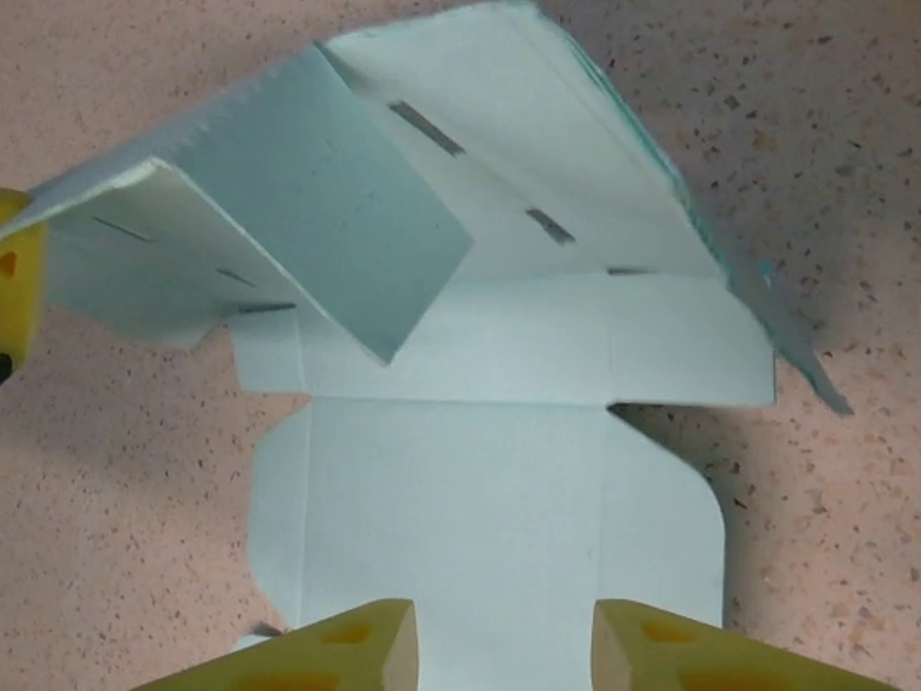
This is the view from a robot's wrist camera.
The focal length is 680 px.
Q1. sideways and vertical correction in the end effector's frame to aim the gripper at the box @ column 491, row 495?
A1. left by 0.1 inches / down by 2.6 inches

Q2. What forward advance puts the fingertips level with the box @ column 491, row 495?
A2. ~4.8 inches

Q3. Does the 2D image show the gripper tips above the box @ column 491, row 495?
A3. no

